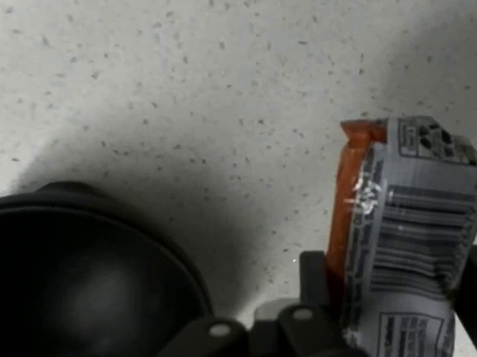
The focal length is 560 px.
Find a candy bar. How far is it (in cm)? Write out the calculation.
Location: (411, 256)
Edges: (327, 250), (465, 266)
Span in pixels = √((465 - 327)² + (266 - 250)²) = 139 px
Real span ≈ 3.7 cm
Distance = focal length · real span / span in pixels = 560 · 3.7 / 139 = 14.9 cm
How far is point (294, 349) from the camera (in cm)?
11.1
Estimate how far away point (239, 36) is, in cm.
23.8
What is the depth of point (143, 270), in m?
0.261
